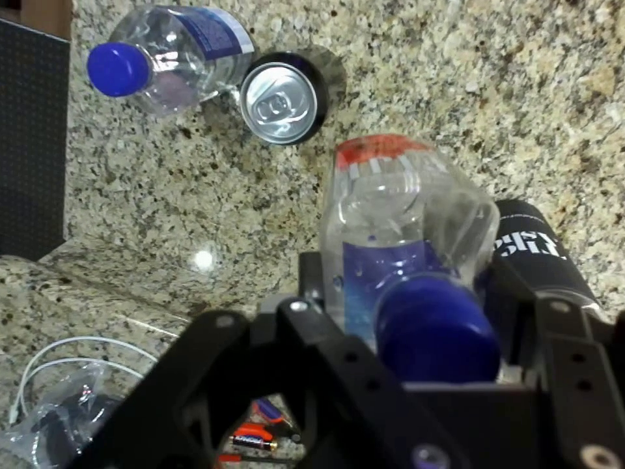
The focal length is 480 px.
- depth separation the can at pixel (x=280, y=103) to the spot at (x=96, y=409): 14.5 centimetres
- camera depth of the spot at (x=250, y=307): 52.1 centimetres
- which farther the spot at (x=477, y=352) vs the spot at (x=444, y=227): the spot at (x=444, y=227)
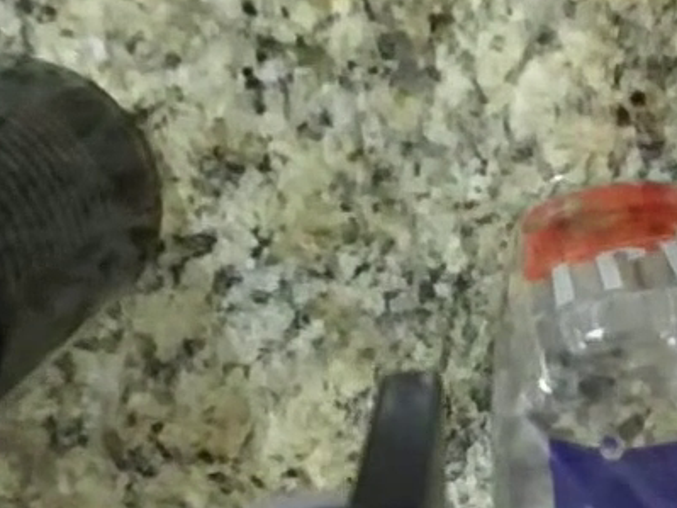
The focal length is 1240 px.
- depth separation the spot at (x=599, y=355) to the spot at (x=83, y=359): 13.0 centimetres
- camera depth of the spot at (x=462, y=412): 31.8 centimetres
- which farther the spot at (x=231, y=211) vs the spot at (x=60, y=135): the spot at (x=231, y=211)
